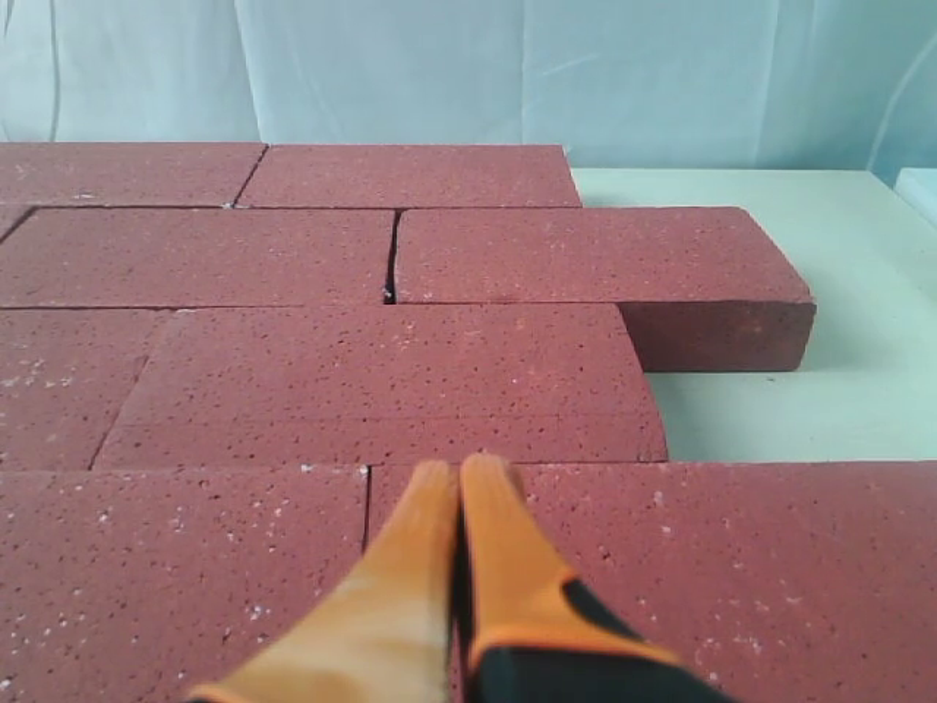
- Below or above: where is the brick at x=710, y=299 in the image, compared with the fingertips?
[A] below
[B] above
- B
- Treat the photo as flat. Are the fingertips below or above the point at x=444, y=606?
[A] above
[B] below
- A
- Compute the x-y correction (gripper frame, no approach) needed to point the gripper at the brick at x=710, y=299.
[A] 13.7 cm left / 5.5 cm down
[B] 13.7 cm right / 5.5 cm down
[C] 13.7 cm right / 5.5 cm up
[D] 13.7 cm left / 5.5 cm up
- B
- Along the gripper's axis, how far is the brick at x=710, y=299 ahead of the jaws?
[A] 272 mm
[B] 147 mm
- A
